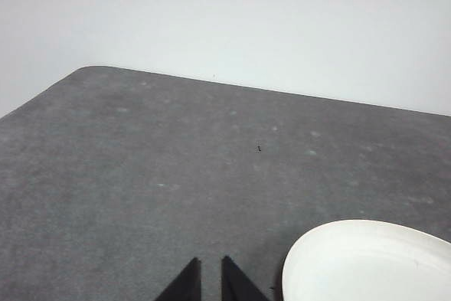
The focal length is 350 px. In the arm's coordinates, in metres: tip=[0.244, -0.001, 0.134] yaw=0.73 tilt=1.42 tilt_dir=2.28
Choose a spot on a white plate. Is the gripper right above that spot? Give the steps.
White plate: at (367, 283)
Going straight down, the gripper lands: below the image
Gap right in the image ≈ 0.143 m
Gap up in the image ≈ 0.121 m
Image right, in the arm's axes = (cos(yaw), sin(yaw)) = (cos(0.73), sin(0.73)) = (0.745, 0.667)
Image up, in the arm's axes = (-sin(yaw), cos(yaw)) = (-0.667, 0.745)
Move = gap right × image right + gap up × image up = 0.143 × (0.745, 0.667) + 0.121 × (-0.667, 0.745) = (0.026, 0.186) m
Goal = tip + move = (0.244, -0.001) + (0.026, 0.186) = (0.270, 0.185) m
Distance to move = √(0.026² + 0.186²) = 0.188 m
Lined up (within 0.02 m)? 0.188 ≥ 0.02, so no
